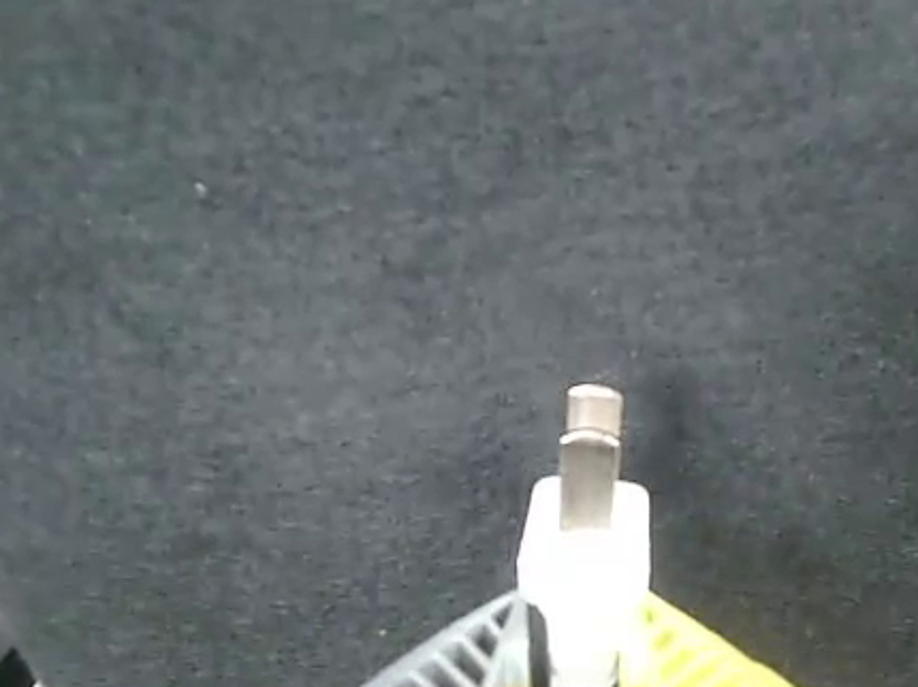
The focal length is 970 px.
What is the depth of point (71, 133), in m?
0.127
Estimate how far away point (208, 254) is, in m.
0.135
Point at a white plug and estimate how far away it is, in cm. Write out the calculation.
Pixel: (588, 532)
Opposite edges: (519, 581), (647, 581)
Apparent span = 647 - 519 = 128 px
Actual span ~ 1.6 cm
Distance from the camera = focal length * actual span / apparent span = 970 * 1.6 / 128 = 12.1 cm
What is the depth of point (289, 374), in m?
0.143
